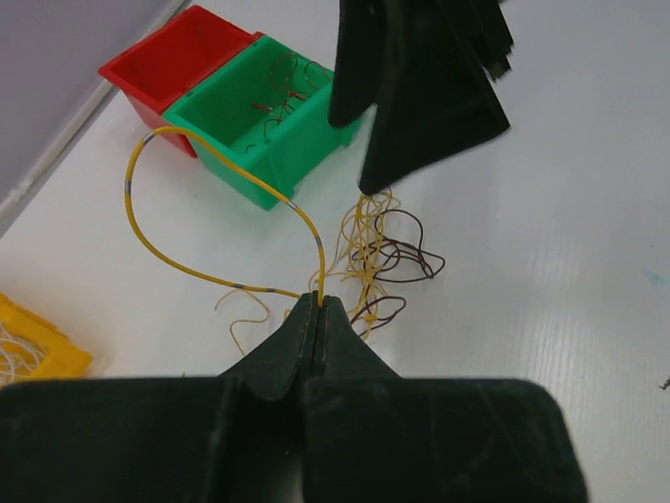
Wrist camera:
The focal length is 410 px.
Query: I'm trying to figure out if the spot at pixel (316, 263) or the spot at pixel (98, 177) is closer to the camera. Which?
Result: It's the spot at pixel (316, 263).
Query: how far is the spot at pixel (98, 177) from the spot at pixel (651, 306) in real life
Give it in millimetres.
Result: About 554 mm apart.
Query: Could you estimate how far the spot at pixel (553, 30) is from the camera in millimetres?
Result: Roughly 492 mm.
